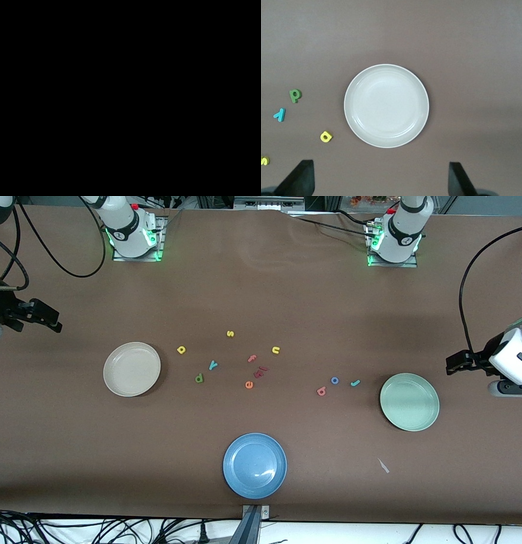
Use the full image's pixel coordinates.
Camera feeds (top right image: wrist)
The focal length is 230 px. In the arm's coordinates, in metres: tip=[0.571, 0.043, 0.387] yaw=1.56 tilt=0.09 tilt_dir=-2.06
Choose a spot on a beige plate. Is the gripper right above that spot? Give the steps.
Beige plate: at (386, 105)
Spot straight below the gripper: (404, 95)
Offset right in the picture ≈ -0.044 m
Offset up in the picture ≈ -0.023 m
Picture right, in the arm's axes = (cos(yaw), sin(yaw)) = (cos(1.56), sin(1.56)) = (0.011, 1.000)
Picture up, in the arm's axes = (-sin(yaw), cos(yaw)) = (-1.000, 0.011)
Move = offset right × picture right + offset up × picture up = -0.044 × (0.011, 1.000) + (-0.023) × (-1.000, 0.011) = (0.023, -0.044) m
Target = tip + move = (0.571, 0.043) + (0.023, -0.044) = (0.594, -0.001) m
Length of the move = √(0.023² + (-0.044)²) = 0.050 m
Lined up (within 0.02 m)? 0.050 ≥ 0.02, so no
